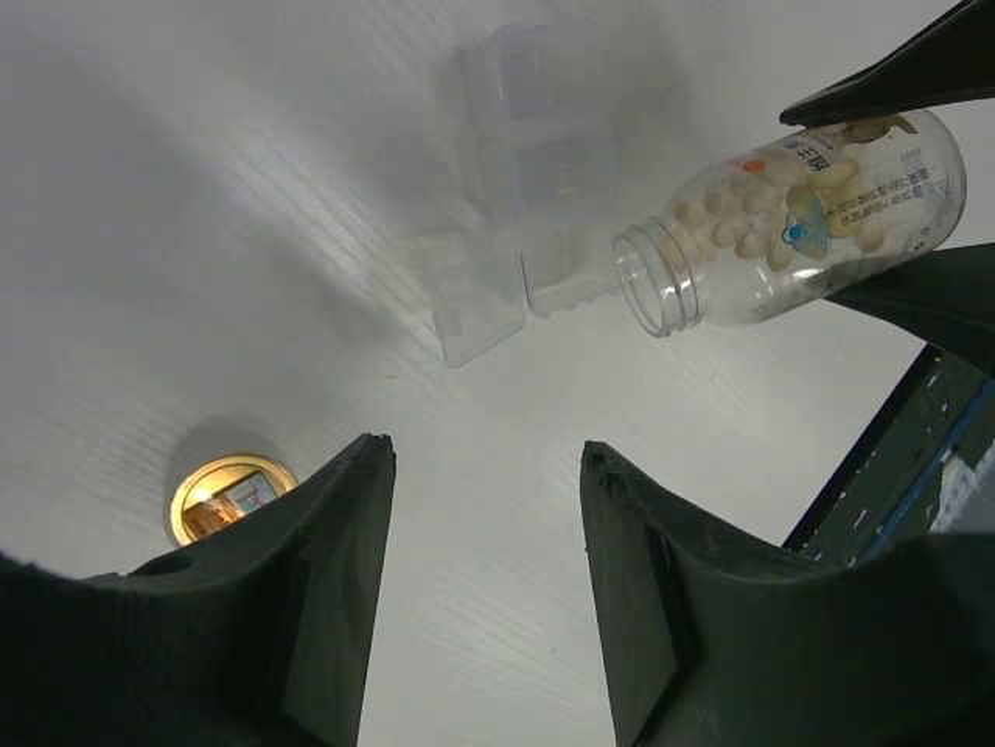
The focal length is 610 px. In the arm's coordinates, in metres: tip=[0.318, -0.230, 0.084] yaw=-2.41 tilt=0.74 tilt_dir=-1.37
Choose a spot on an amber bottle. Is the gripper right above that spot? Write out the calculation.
Amber bottle: at (229, 494)
Where the gripper would land: (402, 384)
Offset right in the image: about -0.058 m
Offset up in the image: about -0.026 m
Image right, in the arm's axes = (cos(yaw), sin(yaw)) = (cos(-2.41), sin(-2.41)) = (-0.744, -0.668)
Image up, in the arm's axes = (-sin(yaw), cos(yaw)) = (0.668, -0.744)
Move = offset right * image right + offset up * image up = -0.058 * (-0.744, -0.668) + (-0.026) * (0.668, -0.744) = (0.026, 0.058) m
Target = tip + move = (0.318, -0.230) + (0.026, 0.058) = (0.344, -0.172) m
Distance to move = sqrt(0.026^2 + 0.058^2) = 0.064 m
Lined up (within 0.02 m)? 0.064 >= 0.02, so no
